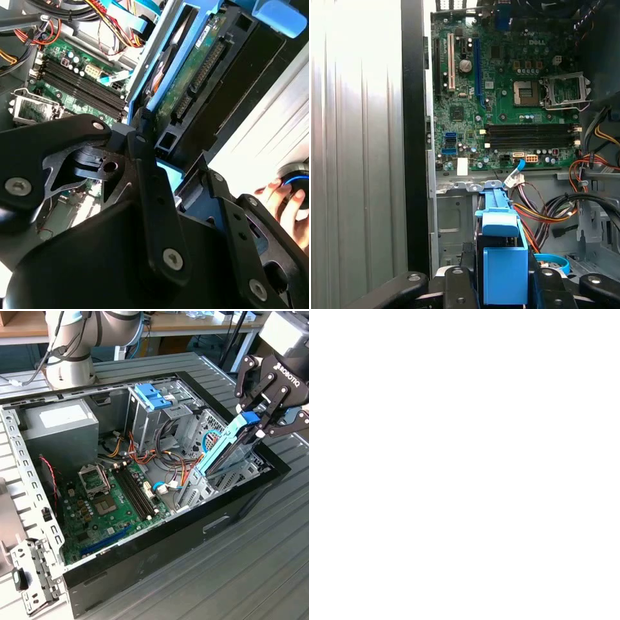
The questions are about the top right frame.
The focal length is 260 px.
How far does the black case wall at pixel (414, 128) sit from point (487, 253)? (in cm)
Roughly 14.4 cm.
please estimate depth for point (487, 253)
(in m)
Roughly 0.119 m.
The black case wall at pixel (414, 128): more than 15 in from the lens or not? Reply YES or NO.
NO.
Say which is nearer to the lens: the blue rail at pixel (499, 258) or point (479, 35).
The blue rail at pixel (499, 258).
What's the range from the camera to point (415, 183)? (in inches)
Roughly 9.0 in.
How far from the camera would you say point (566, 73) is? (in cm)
Roughly 40.0 cm.
